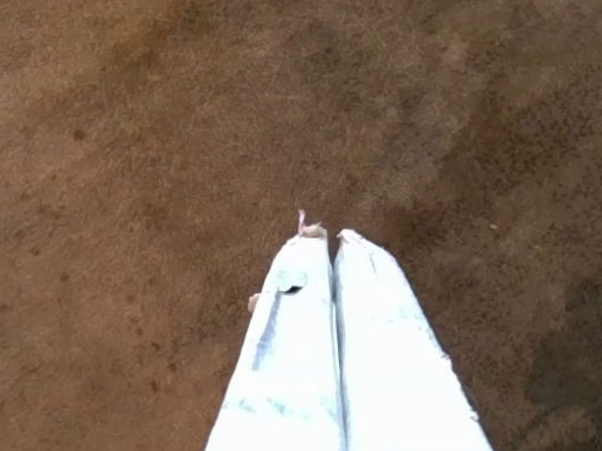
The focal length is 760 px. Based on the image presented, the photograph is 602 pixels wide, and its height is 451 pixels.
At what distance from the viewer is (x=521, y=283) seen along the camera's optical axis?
23.15 inches

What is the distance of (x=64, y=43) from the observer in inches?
23.57

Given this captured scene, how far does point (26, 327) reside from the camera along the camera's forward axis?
0.57 m

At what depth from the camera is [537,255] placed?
591mm

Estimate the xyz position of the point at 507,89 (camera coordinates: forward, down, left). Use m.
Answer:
(0.607, -0.103, -0.159)

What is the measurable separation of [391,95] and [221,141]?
0.14 m

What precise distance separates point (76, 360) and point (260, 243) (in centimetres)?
16.7

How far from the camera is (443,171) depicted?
59.7 centimetres

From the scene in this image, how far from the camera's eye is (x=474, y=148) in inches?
23.61

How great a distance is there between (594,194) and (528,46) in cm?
12.6

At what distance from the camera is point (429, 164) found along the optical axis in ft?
1.96

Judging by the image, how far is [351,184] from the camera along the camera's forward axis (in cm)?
59.3

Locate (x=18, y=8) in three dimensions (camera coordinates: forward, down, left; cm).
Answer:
(60.1, -16.9, 22.3)

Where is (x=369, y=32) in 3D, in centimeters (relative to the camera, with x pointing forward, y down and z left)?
(60.9, -14.8, -5.3)

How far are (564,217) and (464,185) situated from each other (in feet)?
0.26

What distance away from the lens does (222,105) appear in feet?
1.96

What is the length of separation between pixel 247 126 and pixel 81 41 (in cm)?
14.7

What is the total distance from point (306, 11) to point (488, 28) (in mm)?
141
